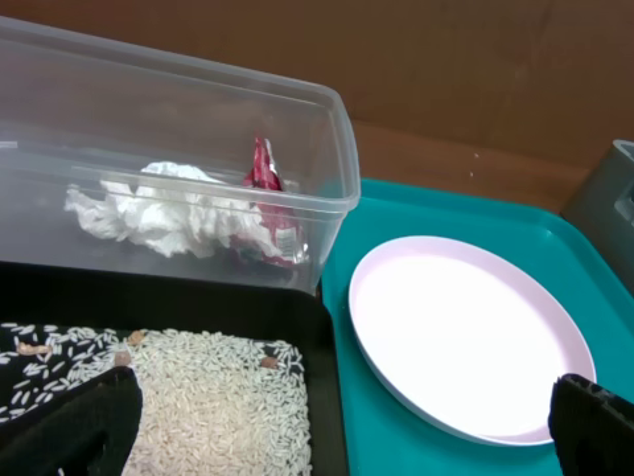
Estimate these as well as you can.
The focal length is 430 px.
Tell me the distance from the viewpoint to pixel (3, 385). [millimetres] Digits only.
232
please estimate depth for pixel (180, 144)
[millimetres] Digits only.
404
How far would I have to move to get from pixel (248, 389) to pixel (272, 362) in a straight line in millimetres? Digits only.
24
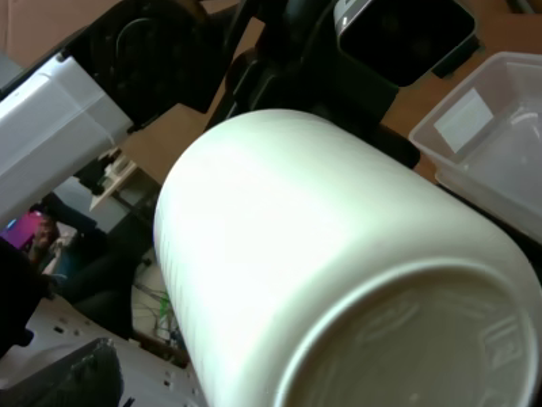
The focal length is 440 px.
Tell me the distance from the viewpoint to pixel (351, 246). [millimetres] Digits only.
66
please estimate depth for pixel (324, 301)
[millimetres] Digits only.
63
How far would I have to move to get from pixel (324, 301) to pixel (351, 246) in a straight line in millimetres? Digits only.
9
